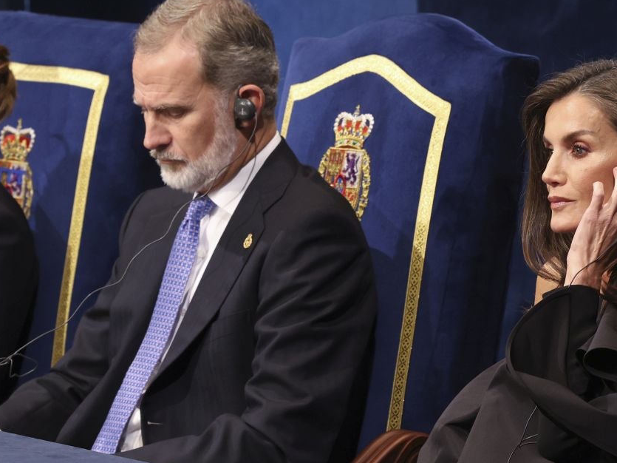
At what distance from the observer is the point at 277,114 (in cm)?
1038

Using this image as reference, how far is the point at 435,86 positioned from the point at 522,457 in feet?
4.58

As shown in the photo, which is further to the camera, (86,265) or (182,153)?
(86,265)

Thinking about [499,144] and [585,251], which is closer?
[585,251]

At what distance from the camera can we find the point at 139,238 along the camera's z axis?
22.4ft

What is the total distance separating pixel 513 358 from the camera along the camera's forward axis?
17.3ft

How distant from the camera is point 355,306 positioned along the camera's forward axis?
6.12 metres

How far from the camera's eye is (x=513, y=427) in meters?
5.29

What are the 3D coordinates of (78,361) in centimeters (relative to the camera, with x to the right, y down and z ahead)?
(-38, 21, 684)

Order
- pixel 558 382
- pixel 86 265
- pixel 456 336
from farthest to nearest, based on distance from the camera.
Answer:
pixel 86 265 → pixel 456 336 → pixel 558 382

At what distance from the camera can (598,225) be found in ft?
17.7

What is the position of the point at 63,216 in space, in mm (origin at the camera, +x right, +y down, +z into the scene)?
(-451, -28, 7633)

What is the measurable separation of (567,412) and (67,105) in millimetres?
2769

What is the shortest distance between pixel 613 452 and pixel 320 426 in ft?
3.18

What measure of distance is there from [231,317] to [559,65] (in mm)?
2334

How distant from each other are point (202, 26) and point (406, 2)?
484 cm

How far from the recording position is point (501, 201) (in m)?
6.39

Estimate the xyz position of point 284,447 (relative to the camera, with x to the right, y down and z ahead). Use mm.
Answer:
(-33, 307, 5890)

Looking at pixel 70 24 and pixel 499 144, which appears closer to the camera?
pixel 499 144

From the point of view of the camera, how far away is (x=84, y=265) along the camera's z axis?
7.54 m

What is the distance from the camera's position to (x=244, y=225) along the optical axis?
6.25 m

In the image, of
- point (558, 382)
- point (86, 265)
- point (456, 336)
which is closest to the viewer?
point (558, 382)

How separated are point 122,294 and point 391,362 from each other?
1.60 feet
